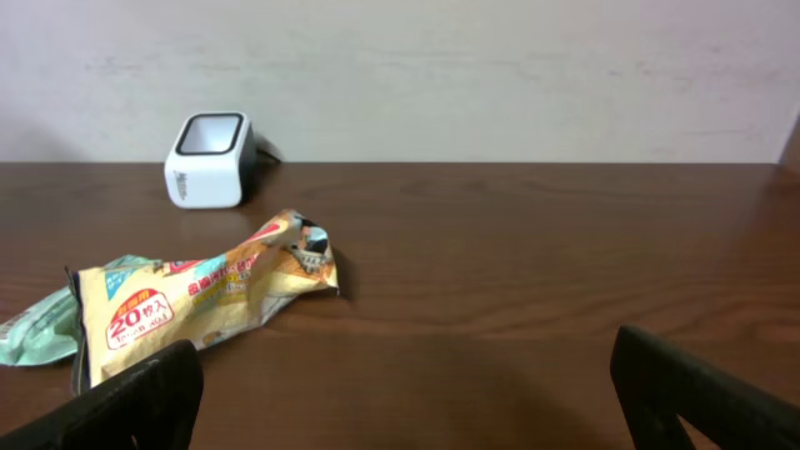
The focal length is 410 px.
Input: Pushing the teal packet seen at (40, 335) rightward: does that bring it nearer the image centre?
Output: yes
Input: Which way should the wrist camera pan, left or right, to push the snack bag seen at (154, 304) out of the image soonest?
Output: right
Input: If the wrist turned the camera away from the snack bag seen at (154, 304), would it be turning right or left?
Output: right
